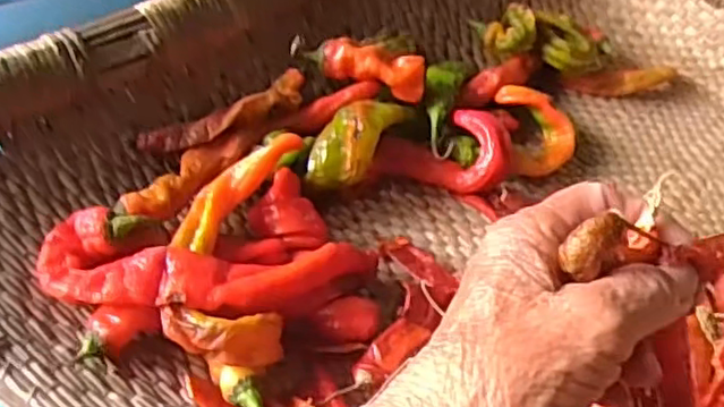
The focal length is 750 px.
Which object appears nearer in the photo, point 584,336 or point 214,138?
point 584,336

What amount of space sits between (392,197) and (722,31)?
326 mm

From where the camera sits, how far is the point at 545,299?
0.748ft

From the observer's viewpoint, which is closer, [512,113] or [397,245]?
[397,245]

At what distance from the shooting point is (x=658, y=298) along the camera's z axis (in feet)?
0.774

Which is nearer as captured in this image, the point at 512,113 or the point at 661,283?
the point at 661,283

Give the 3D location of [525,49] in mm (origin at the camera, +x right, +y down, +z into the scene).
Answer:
(128, -121, 590)

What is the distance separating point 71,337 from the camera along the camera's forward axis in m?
0.377

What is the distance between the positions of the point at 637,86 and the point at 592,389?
461 millimetres

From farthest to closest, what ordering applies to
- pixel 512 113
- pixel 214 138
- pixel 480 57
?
pixel 480 57, pixel 512 113, pixel 214 138

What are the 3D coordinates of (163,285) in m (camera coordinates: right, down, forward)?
(-0.098, 0.040, 0.374)

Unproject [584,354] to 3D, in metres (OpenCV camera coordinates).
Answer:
(0.063, 0.043, 0.215)

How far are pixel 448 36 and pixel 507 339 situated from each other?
43.2 cm

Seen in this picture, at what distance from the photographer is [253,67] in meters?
0.505

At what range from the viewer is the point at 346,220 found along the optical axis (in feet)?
1.600

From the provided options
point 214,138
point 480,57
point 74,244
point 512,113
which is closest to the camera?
point 74,244

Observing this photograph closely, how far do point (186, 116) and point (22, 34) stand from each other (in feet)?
2.450

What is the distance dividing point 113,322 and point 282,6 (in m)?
0.250

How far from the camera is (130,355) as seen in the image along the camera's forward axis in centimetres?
38.1

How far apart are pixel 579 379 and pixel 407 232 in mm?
277

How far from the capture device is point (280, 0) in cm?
50.9

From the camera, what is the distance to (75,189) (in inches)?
16.67

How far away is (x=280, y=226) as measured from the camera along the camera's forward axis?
17.13 inches
